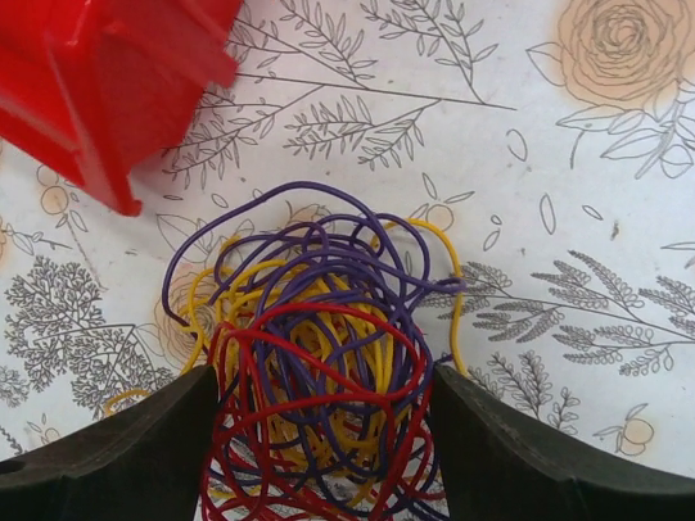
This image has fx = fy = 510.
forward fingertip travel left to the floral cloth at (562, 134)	6.6 centimetres
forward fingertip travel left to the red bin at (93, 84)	3.5 centimetres
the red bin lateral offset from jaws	left by 5.3 centimetres
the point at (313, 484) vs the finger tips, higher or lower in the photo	lower
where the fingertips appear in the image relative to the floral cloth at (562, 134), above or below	below
